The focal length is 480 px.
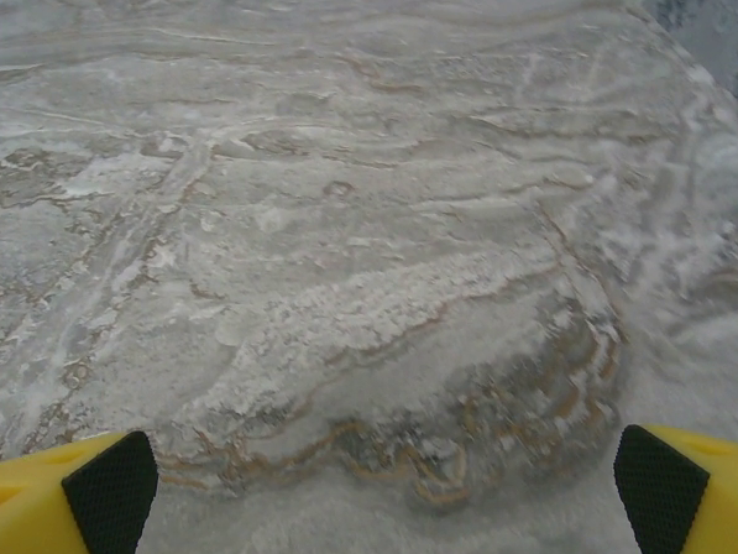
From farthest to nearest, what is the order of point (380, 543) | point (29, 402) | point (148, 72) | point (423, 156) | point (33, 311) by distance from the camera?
point (148, 72)
point (423, 156)
point (33, 311)
point (29, 402)
point (380, 543)

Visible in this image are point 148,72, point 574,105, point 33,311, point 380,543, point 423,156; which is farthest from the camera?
point 148,72

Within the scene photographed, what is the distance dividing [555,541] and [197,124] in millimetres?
264

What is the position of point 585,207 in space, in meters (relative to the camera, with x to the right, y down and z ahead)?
(0.102, -0.033, 0.225)

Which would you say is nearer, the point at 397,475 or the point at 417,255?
the point at 397,475

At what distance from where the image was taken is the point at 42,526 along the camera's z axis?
6.7cm

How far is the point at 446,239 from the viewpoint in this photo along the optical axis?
0.22 m

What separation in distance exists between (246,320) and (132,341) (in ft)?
0.15

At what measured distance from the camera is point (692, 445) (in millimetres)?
79

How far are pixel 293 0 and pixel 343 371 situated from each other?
1.024ft

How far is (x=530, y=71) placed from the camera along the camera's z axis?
0.965ft

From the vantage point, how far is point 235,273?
0.21 metres

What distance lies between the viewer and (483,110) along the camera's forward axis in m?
0.27

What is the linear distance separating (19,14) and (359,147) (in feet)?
1.04

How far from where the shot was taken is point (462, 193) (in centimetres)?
23.4

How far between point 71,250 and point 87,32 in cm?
21.8

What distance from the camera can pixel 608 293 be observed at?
195mm

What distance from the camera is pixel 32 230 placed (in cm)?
23.3

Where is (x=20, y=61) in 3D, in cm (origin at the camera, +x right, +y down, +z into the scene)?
(-23.8, -14.7, 33.0)

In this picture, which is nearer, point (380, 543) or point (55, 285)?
point (380, 543)

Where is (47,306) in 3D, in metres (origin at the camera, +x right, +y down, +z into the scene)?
(-0.136, 0.012, 0.206)

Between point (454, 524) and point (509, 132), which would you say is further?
point (509, 132)

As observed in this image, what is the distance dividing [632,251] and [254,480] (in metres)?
0.18
